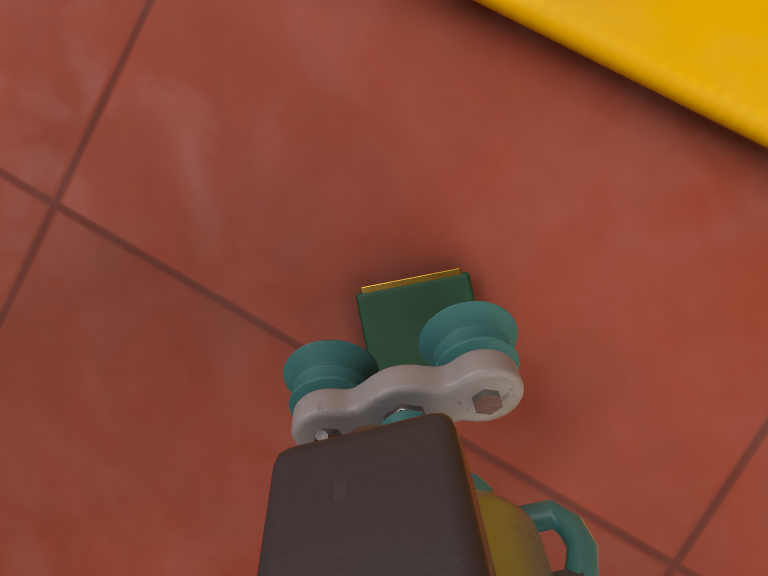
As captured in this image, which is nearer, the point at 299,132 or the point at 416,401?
the point at 416,401

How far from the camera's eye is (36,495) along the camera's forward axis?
20.7 centimetres

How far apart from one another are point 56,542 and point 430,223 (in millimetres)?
223

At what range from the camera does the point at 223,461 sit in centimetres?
19.7

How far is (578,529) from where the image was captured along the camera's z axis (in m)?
0.094

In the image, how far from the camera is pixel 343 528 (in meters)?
0.063

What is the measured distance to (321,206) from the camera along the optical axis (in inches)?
7.38

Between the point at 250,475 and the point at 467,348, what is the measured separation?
12.2 centimetres

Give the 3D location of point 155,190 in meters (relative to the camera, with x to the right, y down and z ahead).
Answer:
(-0.099, -0.042, 0.195)

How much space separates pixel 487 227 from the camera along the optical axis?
18.1cm

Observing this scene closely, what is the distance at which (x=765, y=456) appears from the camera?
17.3 centimetres

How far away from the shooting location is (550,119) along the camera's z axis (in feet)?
0.578

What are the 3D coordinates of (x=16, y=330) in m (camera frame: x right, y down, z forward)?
(-0.167, 0.019, 0.205)

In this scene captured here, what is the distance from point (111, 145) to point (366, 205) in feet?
0.377

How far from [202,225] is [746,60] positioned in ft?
0.688

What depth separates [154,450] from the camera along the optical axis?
7.88 inches

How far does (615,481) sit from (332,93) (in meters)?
0.193

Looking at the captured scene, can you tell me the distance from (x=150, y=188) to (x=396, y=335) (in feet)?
0.405

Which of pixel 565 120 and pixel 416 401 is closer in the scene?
pixel 416 401

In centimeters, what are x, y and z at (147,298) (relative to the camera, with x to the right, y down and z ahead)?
(-10.3, 0.5, 19.7)
